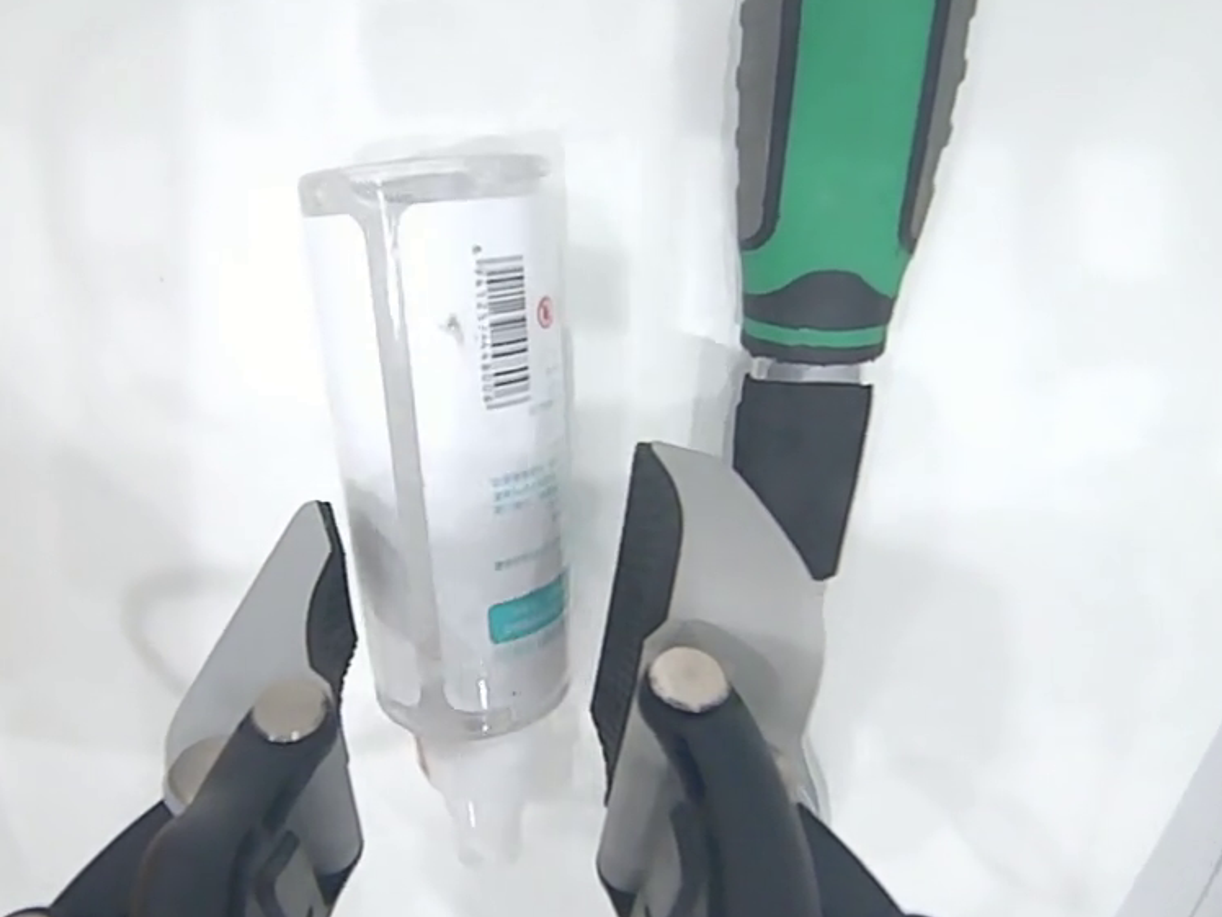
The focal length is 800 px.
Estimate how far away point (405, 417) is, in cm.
9.2
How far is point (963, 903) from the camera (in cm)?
17.2
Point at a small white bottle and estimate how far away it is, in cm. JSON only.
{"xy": [435, 260], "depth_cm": 8.4}
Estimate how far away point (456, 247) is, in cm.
8.4
